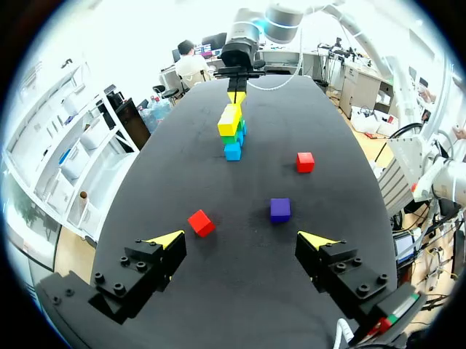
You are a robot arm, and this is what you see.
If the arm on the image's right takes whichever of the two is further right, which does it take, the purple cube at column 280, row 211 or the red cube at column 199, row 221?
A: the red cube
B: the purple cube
B
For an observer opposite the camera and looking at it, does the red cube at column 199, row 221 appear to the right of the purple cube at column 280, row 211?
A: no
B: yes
B
